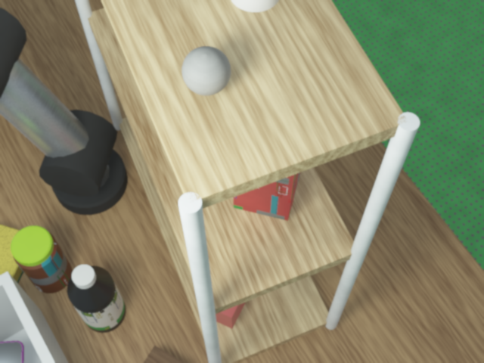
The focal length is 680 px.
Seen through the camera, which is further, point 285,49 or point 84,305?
point 84,305

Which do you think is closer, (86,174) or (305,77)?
(305,77)

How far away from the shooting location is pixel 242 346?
101.9cm

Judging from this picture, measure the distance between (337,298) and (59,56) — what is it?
2.373ft

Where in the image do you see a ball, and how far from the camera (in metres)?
(206, 70), 0.535 metres

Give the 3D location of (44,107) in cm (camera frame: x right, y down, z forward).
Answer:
(-27.7, -10.4, 95.9)

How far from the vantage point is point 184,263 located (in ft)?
3.550

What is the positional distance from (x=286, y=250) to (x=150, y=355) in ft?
1.042

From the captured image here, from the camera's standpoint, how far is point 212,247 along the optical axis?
799 mm

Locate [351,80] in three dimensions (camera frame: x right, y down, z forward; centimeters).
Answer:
(9.2, -8.5, 57.5)

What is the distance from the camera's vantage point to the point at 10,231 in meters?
1.094

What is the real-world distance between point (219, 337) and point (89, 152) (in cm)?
34.2

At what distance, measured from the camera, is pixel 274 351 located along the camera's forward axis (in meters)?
1.034

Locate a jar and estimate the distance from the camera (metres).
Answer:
(41, 259), 0.968 metres

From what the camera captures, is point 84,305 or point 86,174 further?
point 86,174

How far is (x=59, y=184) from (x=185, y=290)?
25.8 centimetres

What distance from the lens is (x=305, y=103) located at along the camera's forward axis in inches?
22.18

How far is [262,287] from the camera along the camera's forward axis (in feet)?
2.545

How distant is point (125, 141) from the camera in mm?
1190
